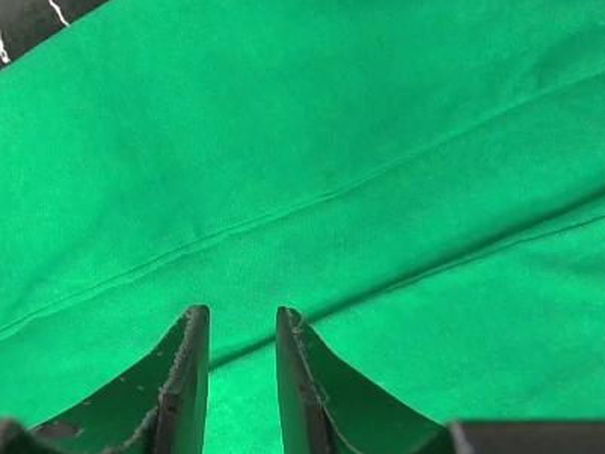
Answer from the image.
> What is the true 3D distance from the spot at pixel column 106, row 190 to the spot at pixel column 61, row 433? [meters] Just the number.
0.166
> Give the 3D distance separating the spot at pixel column 64, row 227 and the spot at pixel column 136, row 442. [meters] Just the number.
0.181
> camera to the spot at pixel column 61, row 433 distance pls
[meters] Just the number.
0.070
> I'm checking: the spot at pixel column 64, row 227 further than 0.3 meters from the camera?
no
> Range to the spot at pixel column 136, row 442? [meters] Just the number.
0.066
> Depth to the spot at pixel column 328, row 361, please. [meters] Just the number.
0.107
